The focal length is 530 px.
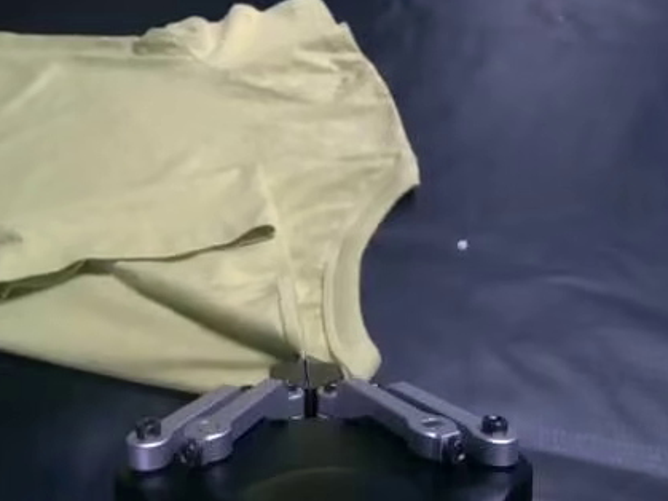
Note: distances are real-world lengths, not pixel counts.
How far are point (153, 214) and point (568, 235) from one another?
0.24 m

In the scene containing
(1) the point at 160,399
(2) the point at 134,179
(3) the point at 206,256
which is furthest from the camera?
(2) the point at 134,179

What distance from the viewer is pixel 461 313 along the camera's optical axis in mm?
275

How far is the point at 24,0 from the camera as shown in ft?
1.97

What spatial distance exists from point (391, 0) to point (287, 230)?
31.0 cm

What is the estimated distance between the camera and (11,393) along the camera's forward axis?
25.7 centimetres

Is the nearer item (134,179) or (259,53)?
(134,179)

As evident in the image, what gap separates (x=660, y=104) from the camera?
0.38m

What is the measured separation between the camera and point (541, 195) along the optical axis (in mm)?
326

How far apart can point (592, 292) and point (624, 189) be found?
0.08 metres

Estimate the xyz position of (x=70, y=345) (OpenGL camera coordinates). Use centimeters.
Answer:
(-14.1, -5.1, -26.8)

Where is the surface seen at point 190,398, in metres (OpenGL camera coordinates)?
(-0.070, -0.072, -0.251)

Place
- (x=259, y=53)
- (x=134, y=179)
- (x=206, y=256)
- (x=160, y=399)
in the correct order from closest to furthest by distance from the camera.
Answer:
1. (x=160, y=399)
2. (x=206, y=256)
3. (x=134, y=179)
4. (x=259, y=53)

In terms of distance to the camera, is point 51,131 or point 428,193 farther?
point 51,131

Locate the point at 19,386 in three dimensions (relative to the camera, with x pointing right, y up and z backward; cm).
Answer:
(-16.5, -7.2, -25.9)

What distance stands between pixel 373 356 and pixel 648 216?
17.9 centimetres

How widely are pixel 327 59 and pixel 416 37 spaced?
0.08 meters

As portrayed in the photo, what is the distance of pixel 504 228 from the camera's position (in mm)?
311

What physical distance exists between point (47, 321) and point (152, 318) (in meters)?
0.06

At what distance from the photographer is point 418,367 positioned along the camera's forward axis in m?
0.26

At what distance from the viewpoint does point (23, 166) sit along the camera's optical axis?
373 millimetres

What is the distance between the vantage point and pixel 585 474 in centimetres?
22.1

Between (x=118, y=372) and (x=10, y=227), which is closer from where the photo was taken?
(x=118, y=372)
